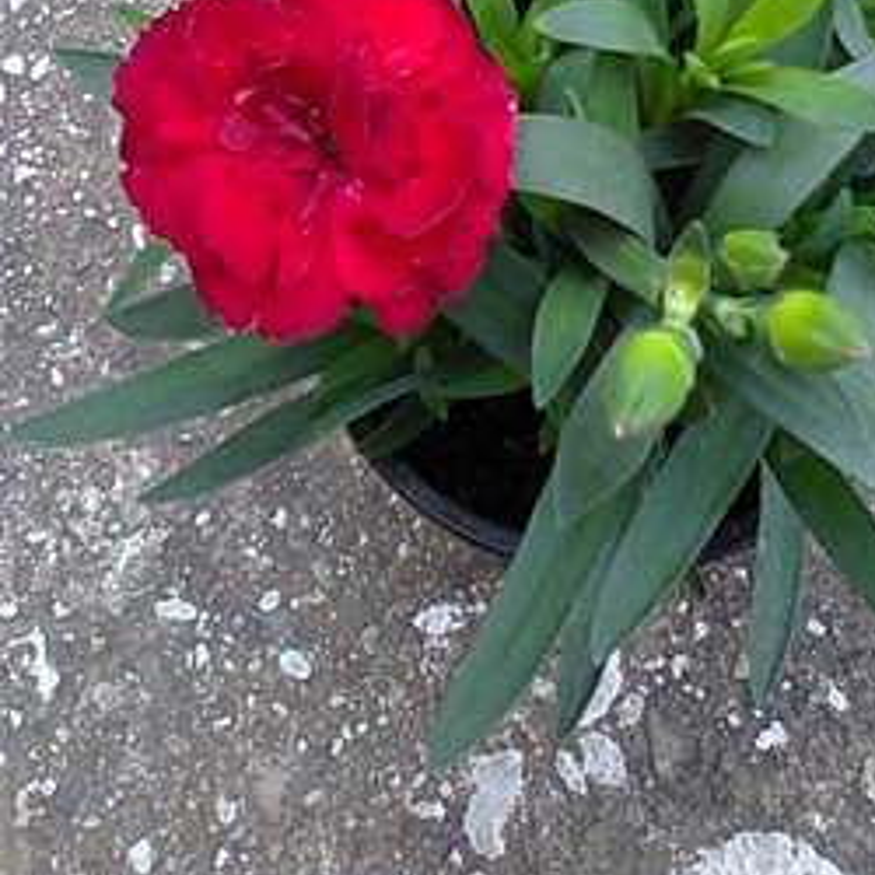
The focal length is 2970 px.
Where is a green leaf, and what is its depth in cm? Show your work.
Location: (523, 621)
Endpoints: (435, 764), (624, 491)
Apparent span = √((624 - 435)² + (764 - 491)²) = 332 px
Physical span ≈ 6.5 cm
Depth = focal length · physical span / apparent span = 2970 · 6.5 / 332 = 58.1 cm
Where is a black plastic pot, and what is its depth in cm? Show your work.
Location: (502, 477)
Endpoints: (355, 442), (754, 530)
Apparent span = √((754 - 355)² + (530 - 442)²) = 409 px
Physical span ≈ 9.3 cm
Depth = focal length · physical span / apparent span = 2970 · 9.3 / 409 = 67.5 cm
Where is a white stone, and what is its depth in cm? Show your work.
Location: (491, 799)
Endpoints: (481, 855), (505, 750)
Apparent span = √((505 - 481)² + (855 - 750)²) = 108 px
Physical span ≈ 2.5 cm
Depth = focal length · physical span / apparent span = 2970 · 2.5 / 108 = 68.8 cm
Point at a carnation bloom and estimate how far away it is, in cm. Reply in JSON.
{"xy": [316, 134], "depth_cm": 48.5}
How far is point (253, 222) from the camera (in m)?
0.483
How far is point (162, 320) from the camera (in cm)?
60.6
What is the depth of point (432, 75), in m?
0.483
